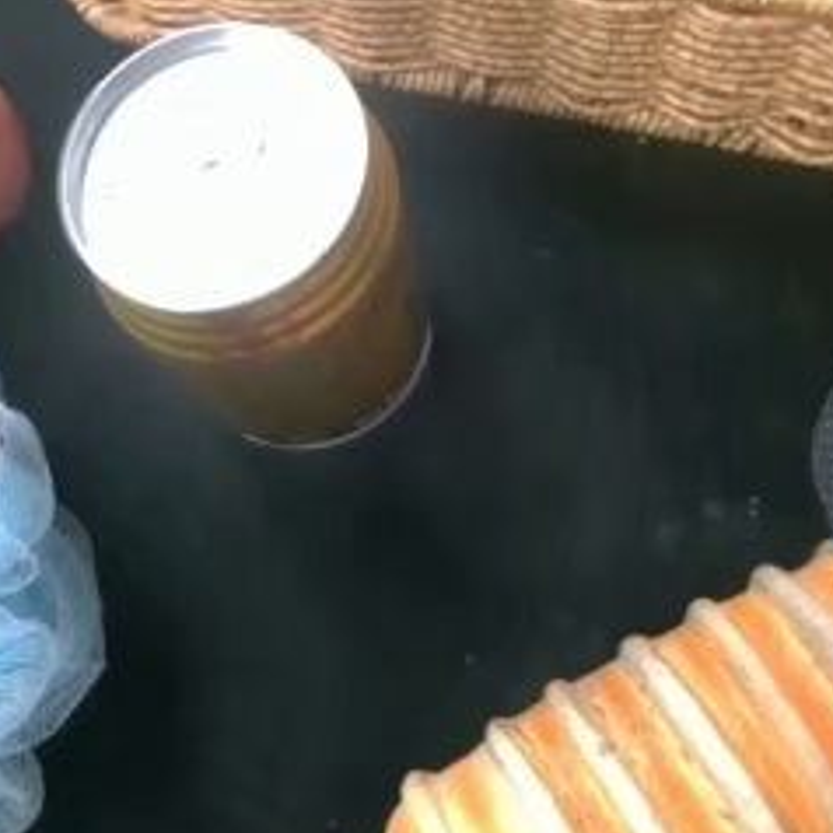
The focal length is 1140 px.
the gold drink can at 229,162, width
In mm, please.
~61 mm.

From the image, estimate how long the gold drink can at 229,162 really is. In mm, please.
~99 mm.

